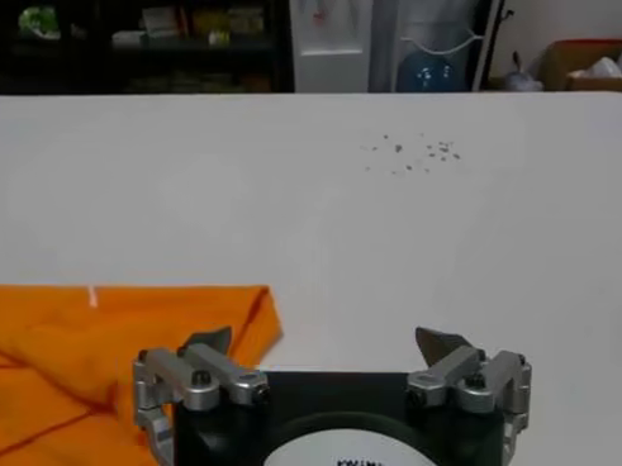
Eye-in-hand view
Prompt: is the spot at 607,304 nearer to camera compared to the spot at 456,170
Response: yes

Prompt: Need depth of the spot at 112,115 from the camera. Answer in inches.
Response: 24.1 inches

Prompt: Is the spot at 215,222 farther from the camera than the spot at 384,113, or is it the other way around?
Response: the spot at 384,113

Prompt: Quick one: depth of the spot at 118,432? Answer in inches.
Response: 11.2 inches

Prompt: From where this photo was taken, how far away is the spot at 89,323? Answer in inches.
Response: 13.7 inches

